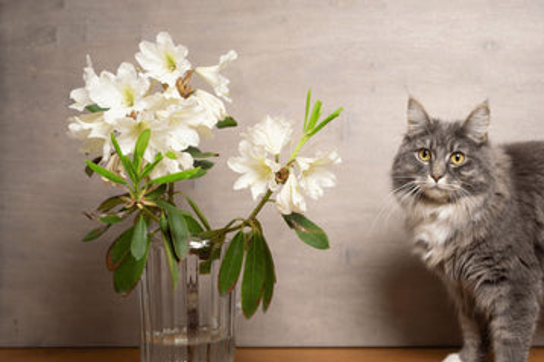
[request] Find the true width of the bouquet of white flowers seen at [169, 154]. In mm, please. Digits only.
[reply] 339
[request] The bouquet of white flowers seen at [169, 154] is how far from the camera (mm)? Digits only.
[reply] 929
